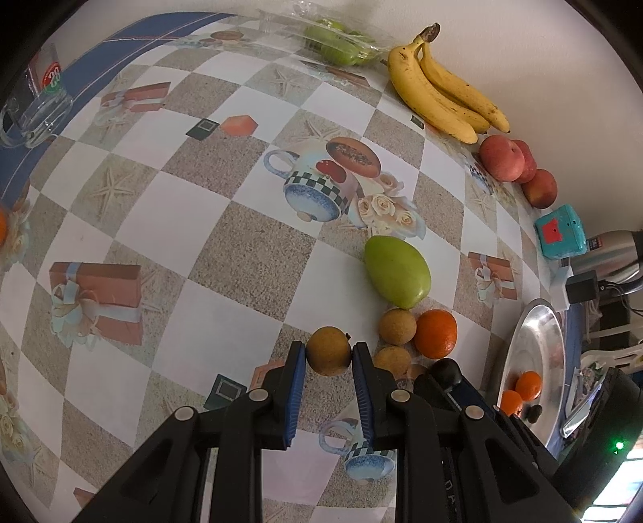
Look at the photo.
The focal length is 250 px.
distance from camera to point (x=407, y=266): 15 centimeters
additional distance point (x=433, y=206) beyond point (x=286, y=168): 4 centimeters
Euclidean point (x=433, y=206)–point (x=407, y=266): 11 centimeters
point (x=371, y=185) distance from viewpoint: 19 centimeters
